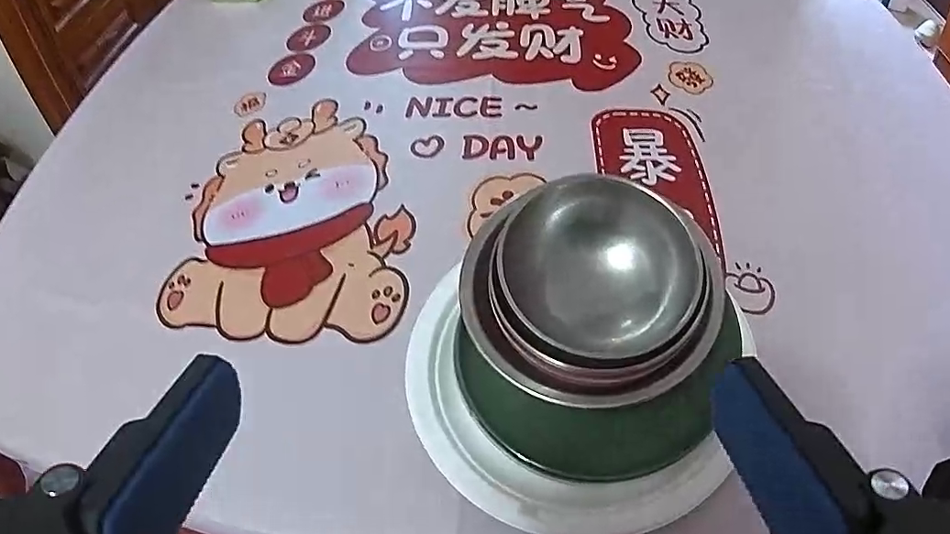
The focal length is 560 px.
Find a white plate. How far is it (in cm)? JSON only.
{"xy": [531, 501], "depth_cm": 28.0}
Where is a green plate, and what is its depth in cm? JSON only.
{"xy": [638, 439], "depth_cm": 27.0}
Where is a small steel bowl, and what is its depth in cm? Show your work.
Pixel: (598, 266)
Opposite edges: (497, 238), (701, 300)
Apparent size = sqrt((701 - 497)^2 + (300 - 238)^2) = 213 px
Real size ≈ 11.4 cm
Depth = focal length * real size / apparent size = 560 * 11.4 / 213 = 30.0 cm
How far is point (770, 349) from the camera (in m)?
0.347
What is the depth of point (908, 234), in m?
0.398
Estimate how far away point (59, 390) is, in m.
0.346
